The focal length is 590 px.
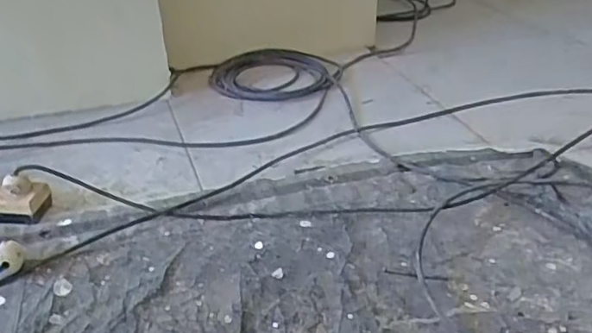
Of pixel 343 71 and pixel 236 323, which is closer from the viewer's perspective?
pixel 236 323

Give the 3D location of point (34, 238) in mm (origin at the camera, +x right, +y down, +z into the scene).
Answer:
(-365, 100, 825)

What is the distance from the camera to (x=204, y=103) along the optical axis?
117.9 cm

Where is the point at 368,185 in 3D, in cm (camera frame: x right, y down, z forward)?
(11.2, 3.0, 91.3)

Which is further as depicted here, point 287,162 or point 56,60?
point 56,60

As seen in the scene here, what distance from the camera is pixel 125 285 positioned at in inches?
29.20

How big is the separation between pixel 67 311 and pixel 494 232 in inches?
22.17

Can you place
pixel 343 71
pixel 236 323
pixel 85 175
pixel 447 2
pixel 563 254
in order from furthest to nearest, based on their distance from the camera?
pixel 447 2 > pixel 343 71 > pixel 85 175 > pixel 563 254 > pixel 236 323

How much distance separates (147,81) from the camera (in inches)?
45.82

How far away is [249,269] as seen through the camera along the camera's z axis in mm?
757

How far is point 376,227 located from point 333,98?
39.0 cm

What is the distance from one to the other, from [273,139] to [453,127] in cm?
34.1

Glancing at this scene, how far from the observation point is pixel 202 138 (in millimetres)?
1058

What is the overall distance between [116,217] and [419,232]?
0.43 meters

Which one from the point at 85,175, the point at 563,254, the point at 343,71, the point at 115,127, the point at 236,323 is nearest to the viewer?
the point at 236,323

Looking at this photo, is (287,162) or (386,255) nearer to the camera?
(386,255)

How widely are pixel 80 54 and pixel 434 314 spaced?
824mm

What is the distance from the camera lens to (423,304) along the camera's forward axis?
706 millimetres

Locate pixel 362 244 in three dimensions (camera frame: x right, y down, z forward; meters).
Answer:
(0.089, 0.105, 0.799)

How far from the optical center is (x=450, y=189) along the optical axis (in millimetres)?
887

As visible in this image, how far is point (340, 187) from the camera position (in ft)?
2.98

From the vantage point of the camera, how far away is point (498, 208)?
864mm

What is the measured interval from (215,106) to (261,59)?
206 millimetres
